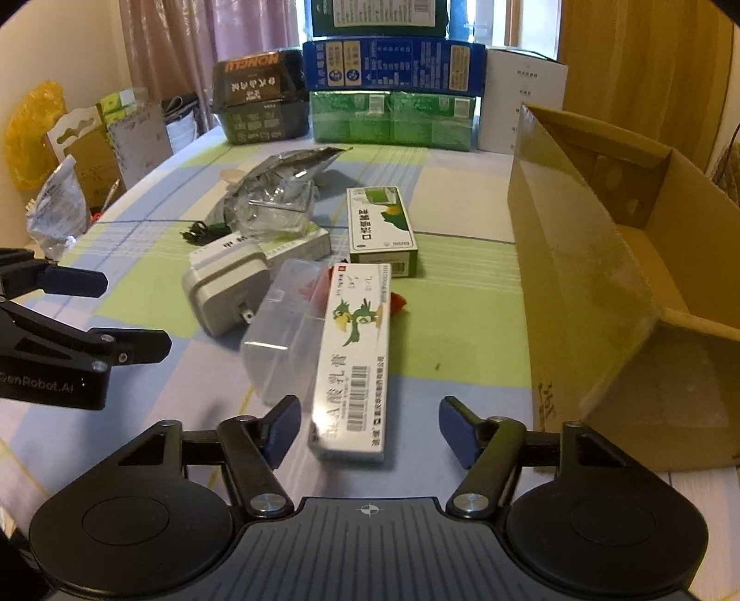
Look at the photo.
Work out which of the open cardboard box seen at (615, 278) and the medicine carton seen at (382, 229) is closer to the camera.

open cardboard box

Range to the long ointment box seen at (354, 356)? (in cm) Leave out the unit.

19.3

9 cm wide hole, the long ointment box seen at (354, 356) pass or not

Yep

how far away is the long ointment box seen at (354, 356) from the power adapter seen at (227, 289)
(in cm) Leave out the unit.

9.8

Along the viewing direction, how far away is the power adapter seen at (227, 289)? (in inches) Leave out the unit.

8.6

